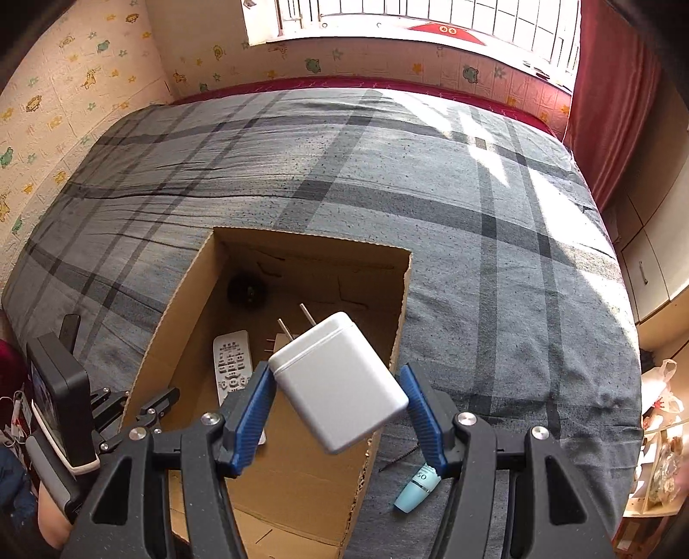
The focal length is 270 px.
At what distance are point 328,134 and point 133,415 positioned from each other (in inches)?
25.15

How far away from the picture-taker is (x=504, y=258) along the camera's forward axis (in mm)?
352

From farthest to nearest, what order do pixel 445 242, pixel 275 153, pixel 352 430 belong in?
pixel 275 153 > pixel 445 242 > pixel 352 430

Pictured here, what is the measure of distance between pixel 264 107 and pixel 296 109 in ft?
0.429

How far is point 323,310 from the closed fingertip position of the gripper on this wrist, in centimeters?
20.3

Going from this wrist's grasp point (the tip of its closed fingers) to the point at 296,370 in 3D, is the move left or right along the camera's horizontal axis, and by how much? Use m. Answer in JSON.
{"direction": "left", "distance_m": 0.018}

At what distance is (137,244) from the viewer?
42.7cm

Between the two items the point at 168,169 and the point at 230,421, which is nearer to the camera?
the point at 230,421

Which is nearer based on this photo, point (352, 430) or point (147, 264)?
point (352, 430)

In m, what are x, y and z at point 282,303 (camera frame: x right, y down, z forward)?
(-0.073, 0.006, 0.338)

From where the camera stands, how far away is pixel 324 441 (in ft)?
0.307

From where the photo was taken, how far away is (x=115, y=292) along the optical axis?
37.1cm

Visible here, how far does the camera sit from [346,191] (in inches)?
17.11

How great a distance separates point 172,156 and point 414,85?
3.138 ft

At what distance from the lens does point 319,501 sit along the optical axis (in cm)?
22.0

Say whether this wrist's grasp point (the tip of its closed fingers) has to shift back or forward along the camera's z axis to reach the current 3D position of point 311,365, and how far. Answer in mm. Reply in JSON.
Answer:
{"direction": "back", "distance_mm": 25}

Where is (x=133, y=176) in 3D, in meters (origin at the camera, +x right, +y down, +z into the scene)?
(-0.648, -0.387, 0.582)

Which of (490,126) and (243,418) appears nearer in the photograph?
(243,418)

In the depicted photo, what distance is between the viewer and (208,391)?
28.5 centimetres

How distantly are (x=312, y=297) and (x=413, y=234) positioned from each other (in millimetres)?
179

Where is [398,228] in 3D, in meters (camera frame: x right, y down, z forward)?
(0.090, -0.107, 0.389)

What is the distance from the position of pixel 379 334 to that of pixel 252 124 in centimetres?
67.4

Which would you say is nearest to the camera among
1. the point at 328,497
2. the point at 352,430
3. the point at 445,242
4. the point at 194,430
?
the point at 194,430

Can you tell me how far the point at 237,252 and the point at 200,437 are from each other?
0.258 m

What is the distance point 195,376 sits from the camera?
27.2 centimetres

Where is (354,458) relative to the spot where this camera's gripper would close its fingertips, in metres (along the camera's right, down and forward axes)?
(0.014, 0.130, 0.113)

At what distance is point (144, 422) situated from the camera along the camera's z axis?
166 millimetres
